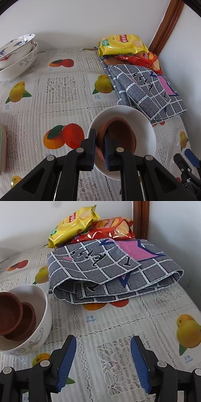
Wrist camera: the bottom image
From the camera's point of view, which is nearer: the spot at pixel (166, 277) or the held dish located at (2, 316)?
The held dish located at (2, 316).
I need to know if the spot at pixel (189, 320) is closer than 330 mm to the camera. Answer yes or no.
Yes.
Now find how far the held dish located at (2, 316) is from the spot at pixel (58, 229). No need to be exact.
320 mm.
Between the spot at pixel (190, 217) and the spot at pixel (25, 225), which is at greater depth?
The spot at pixel (25, 225).
What margin of depth does the spot at pixel (58, 229) have over the spot at pixel (144, 339)? No need to be exact.
174 mm.
